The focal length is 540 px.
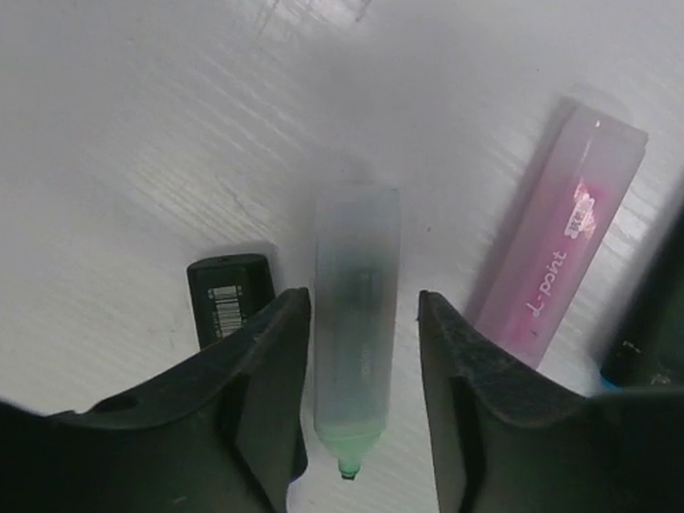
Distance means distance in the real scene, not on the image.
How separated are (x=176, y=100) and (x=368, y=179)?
0.189 feet

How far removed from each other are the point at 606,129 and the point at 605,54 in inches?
0.83

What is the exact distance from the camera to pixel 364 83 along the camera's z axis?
0.15m

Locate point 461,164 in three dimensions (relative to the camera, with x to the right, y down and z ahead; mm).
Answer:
(35, -27, 154)

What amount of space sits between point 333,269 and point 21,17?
10.8 centimetres

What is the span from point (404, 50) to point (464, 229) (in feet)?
0.18

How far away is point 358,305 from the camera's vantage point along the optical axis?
6.43 inches

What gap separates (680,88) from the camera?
143 mm

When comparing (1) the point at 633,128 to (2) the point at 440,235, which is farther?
(2) the point at 440,235

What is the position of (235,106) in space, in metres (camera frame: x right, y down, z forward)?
(-0.030, -0.042, 0.153)

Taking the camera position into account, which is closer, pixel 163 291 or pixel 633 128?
pixel 633 128

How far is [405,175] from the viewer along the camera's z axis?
156 mm

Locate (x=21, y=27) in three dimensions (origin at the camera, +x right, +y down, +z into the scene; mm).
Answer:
(-86, -62, 149)

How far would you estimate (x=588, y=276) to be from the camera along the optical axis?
0.16 metres

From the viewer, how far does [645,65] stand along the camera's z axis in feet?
0.46

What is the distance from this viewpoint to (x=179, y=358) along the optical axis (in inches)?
7.11

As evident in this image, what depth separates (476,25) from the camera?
0.463ft

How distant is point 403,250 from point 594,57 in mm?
76

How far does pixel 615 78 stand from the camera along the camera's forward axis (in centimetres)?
14.3
